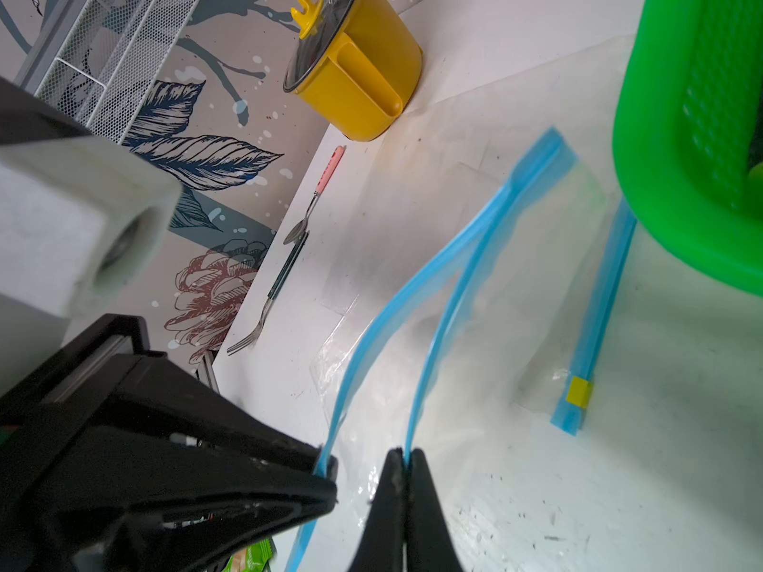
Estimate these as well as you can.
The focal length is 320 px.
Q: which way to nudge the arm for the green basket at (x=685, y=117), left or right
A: right
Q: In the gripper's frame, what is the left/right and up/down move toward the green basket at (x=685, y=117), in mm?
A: 103 mm to the right; 86 mm up
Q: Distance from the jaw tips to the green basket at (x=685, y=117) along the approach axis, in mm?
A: ~70 mm
